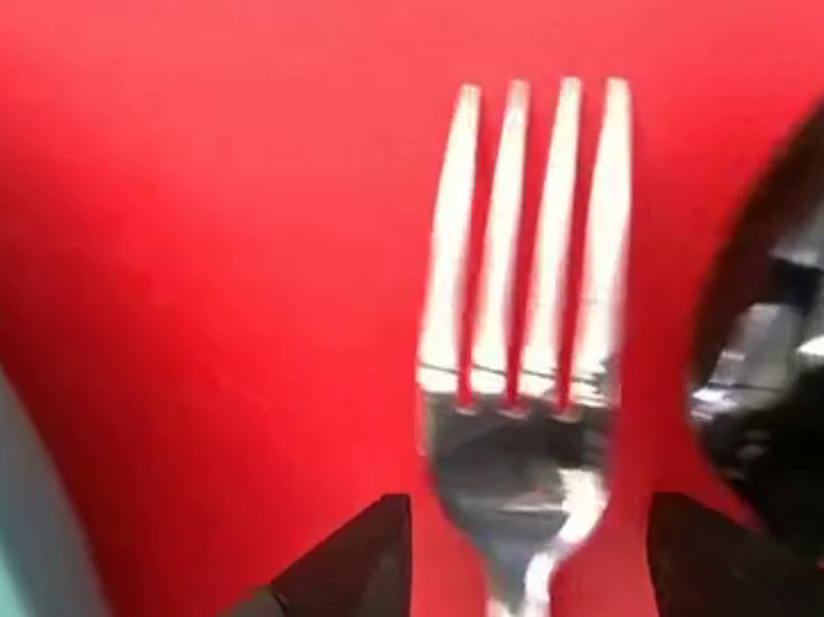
Prompt: Straight-line distance, gripper fingertips to the fork at (520, 465) in inches?
Response: 0.4 inches

